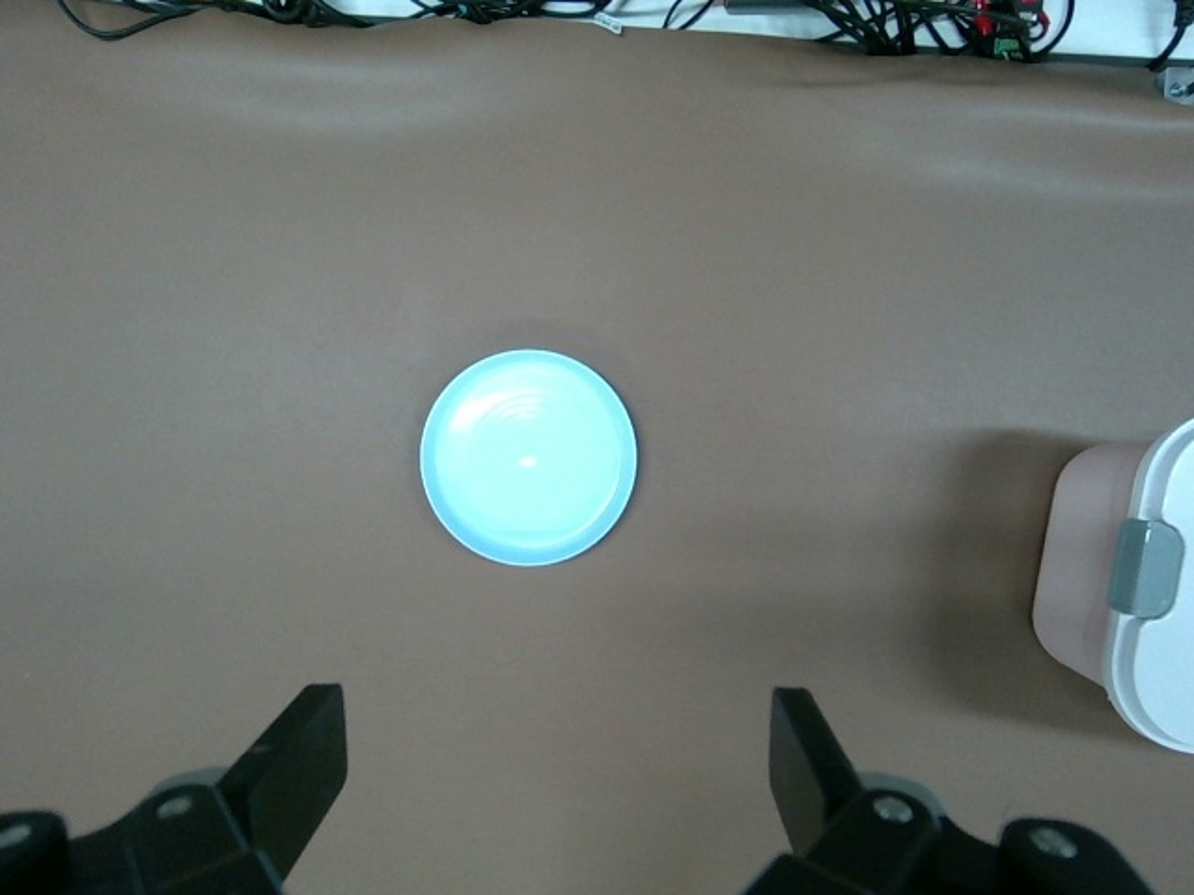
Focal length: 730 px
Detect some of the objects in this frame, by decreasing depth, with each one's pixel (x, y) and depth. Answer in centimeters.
- light blue plate: [528, 457], 63.0 cm
- white plastic food container: [1114, 603], 49.1 cm

